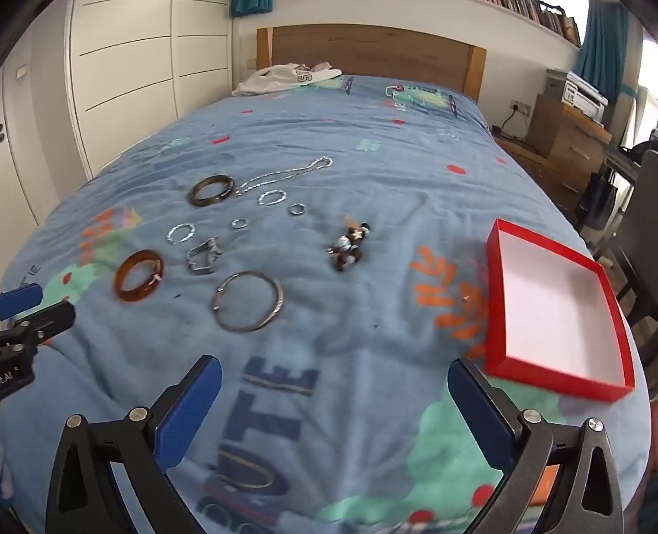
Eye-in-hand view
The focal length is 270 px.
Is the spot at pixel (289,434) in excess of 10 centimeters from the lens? yes
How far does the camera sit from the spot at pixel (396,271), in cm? 33.2 centimeters
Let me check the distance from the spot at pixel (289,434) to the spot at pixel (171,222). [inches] 14.5 inches
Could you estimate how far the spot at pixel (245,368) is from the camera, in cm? 22.3 centimeters
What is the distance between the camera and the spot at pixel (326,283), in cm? 30.8 centimeters
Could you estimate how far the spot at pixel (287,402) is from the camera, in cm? 20.2 centimeters
